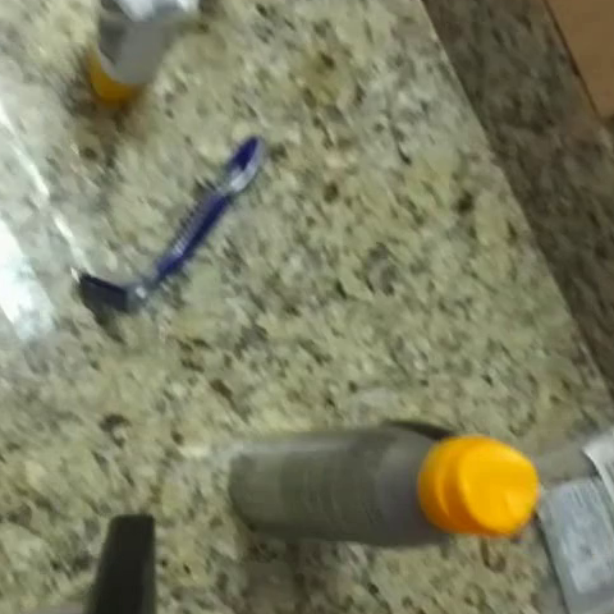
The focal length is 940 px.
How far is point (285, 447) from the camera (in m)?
0.45
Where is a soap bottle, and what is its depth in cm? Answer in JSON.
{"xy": [389, 484], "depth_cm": 35.1}
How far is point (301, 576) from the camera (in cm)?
50.3
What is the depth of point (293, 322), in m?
0.50
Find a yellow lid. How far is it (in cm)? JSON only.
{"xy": [480, 481], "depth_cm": 31.4}
